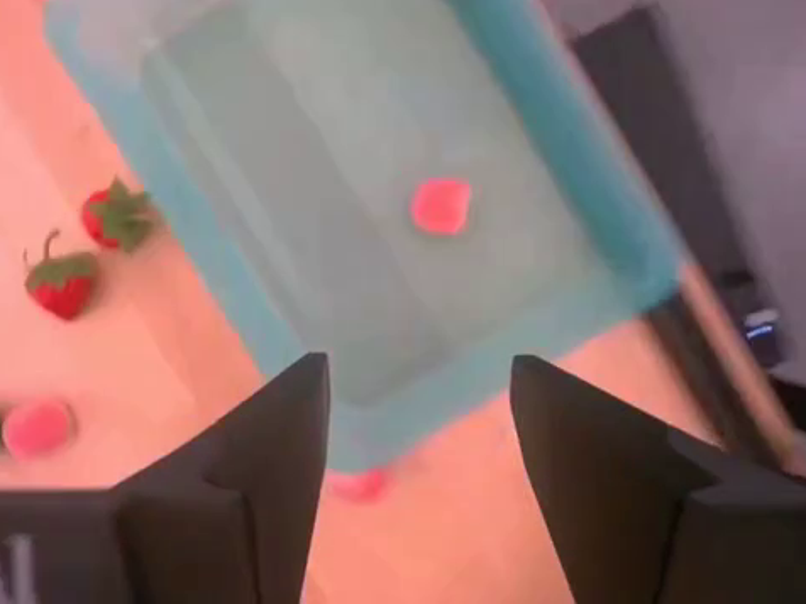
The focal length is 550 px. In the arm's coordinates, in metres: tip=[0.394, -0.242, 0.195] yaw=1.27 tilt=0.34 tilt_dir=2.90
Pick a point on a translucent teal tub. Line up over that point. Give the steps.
Translucent teal tub: pixel (287, 104)
Going straight down, the gripper lands at: (385, 326)
Gap right in the picture ≈ -0.054 m
Gap up in the picture ≈ 0.124 m
Picture right, in the arm's axes = (cos(yaw), sin(yaw)) = (cos(1.27), sin(1.27)) = (0.296, 0.955)
Picture up, in the arm's axes = (-sin(yaw), cos(yaw)) = (-0.955, 0.296)
Move = gap right · picture right + gap up · picture up = -0.054 · (0.296, 0.955) + 0.124 · (-0.955, 0.296) = (-0.134, -0.015) m
Goal = tip + move = (0.394, -0.242) + (-0.134, -0.015) = (0.260, -0.257) m
Length of the move = √((-0.134)² + (-0.015)²) = 0.135 m
Lined up before the move (within 0.02 m)? 0.135 ≥ 0.02, so no
